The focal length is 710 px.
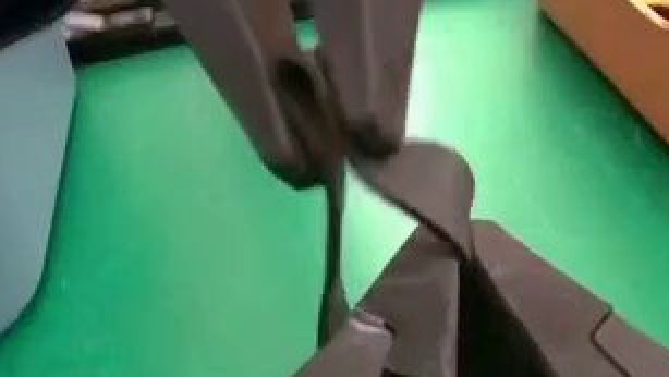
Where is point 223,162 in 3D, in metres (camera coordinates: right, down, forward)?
(-0.061, -0.015, 0.397)

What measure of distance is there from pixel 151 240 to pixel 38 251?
51 mm

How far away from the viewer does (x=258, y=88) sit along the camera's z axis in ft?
0.317

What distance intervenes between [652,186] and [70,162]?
0.318 meters

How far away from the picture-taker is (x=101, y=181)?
40.2 centimetres

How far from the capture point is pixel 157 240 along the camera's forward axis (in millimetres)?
358

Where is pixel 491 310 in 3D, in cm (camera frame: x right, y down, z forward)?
(1.9, 1.4, 8.3)

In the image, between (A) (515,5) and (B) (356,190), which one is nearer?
(B) (356,190)

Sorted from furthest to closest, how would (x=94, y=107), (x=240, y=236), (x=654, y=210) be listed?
1. (x=94, y=107)
2. (x=240, y=236)
3. (x=654, y=210)

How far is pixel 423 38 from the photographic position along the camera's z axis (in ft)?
1.518

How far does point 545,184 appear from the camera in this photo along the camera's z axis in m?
0.341

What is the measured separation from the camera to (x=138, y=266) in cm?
34.7

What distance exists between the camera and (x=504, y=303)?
0.255 feet

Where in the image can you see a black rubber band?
(343, 225)

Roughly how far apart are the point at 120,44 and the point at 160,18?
3.3cm

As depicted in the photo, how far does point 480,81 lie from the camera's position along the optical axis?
1.362 ft

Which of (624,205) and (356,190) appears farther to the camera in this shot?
(356,190)

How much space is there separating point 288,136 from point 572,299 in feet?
0.137
